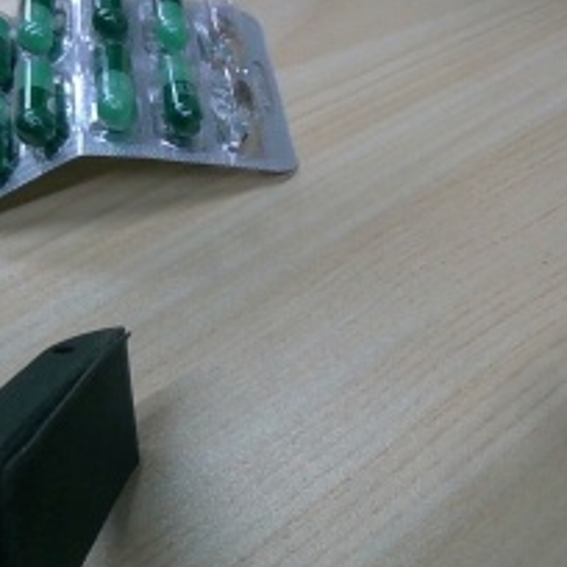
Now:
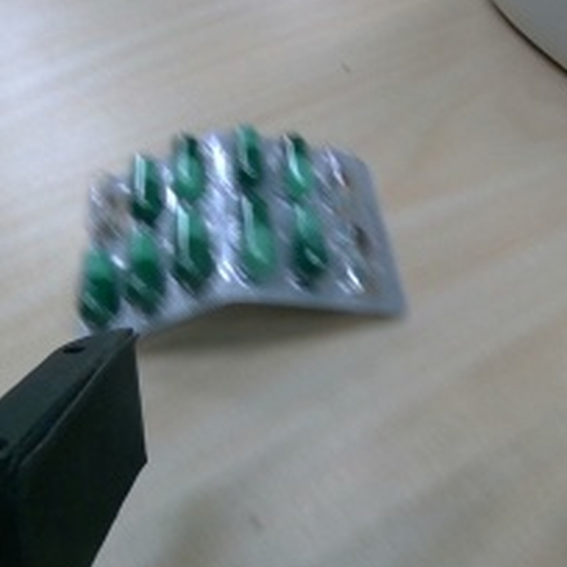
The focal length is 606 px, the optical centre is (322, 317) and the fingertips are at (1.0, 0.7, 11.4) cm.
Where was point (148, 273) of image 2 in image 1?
out of view
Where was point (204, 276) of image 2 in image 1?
[60, 137]
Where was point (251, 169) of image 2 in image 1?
[110, 15]
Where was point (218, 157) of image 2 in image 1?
[75, 7]
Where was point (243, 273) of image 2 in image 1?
[102, 129]
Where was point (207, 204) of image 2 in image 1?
[61, 59]
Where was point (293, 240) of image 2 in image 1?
[164, 96]
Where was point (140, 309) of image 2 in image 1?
out of view
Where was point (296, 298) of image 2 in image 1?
[167, 157]
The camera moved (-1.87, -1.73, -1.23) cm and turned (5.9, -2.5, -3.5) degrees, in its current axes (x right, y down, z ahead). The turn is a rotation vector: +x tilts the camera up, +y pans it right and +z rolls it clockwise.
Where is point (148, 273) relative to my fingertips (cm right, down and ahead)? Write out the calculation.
In image 1: out of view, so can't triangulate
Depth by eye ~ 13.9 cm
Right of the camera = (x - centre x) * depth / focal length = (148 - 322) * 13.9 / 606 = -4.0 cm
Down from the camera = (y - centre y) * depth / focal length = (273 - 317) * 13.9 / 606 = -1.0 cm
Offset = (right, down, depth) - fingertips = (-4.0, -1.0, 13.9) - (1.0, 0.7, 11.4) = (-5.0, -1.7, 2.5) cm
Between the fingers? no
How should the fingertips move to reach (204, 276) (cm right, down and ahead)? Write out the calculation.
In image 1: (60, 137)
Lens distortion: small
With the camera's turn undone = (60, 137) rotated by (-5.9, 2.5, 3.5) degrees = (106, 191)
Disparity in x = 106 - 204 = -98 px
Pixels from centre = 106 - 322 = -216 px
Depth = (focal length * move right - pixels from centre * move ahead) / disparity = (606 * (-1.87) - (-216) * (-1.23)) / (-98) = (-1133.22 - 265.68) / (-98) = -1398.9 / (-98) = 14.3 cm
Right of the camera = (x - centre x) * depth / focal length = (204 - 322) * 14.3 / 606 = -2.8 cm
Down from the camera = (y - centre y) * depth / focal length = (276 - 317) * 14.3 / 606 = -1.0 cm
Offset = (right, down, depth) - fingertips = (-2.8, -1.0, 14.3) - (1.0, 0.7, 11.4) = (-3.8, -1.7, 2.9) cm
Between the fingers? no
